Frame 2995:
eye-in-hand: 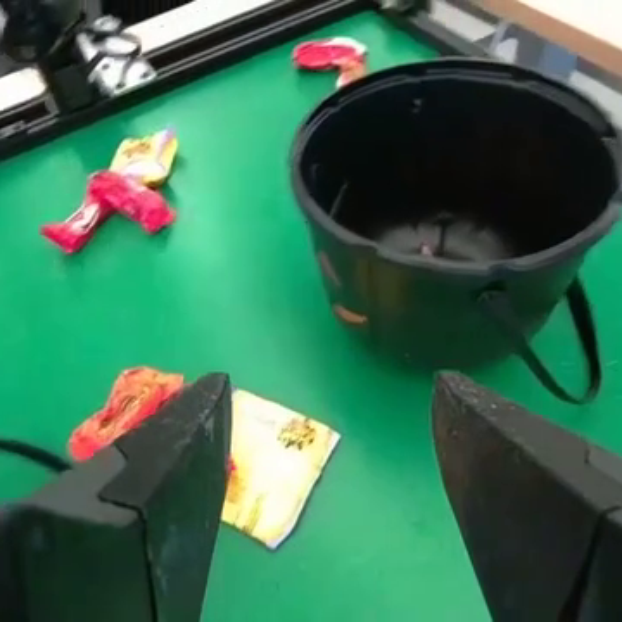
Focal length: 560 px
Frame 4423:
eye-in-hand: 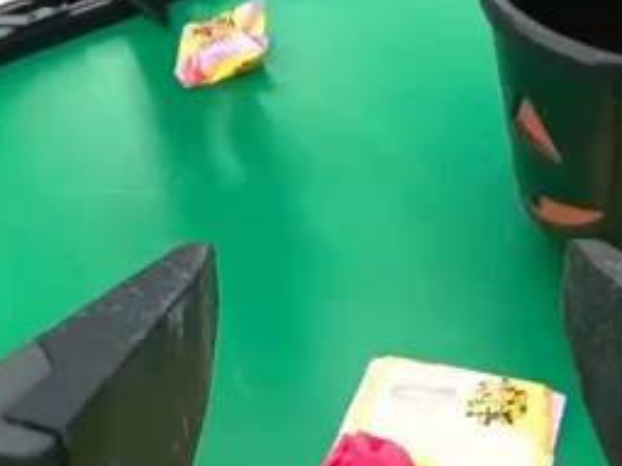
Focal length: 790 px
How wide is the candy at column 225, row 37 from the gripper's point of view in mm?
66 millimeters
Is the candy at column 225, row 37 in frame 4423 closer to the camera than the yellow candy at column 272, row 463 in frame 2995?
No
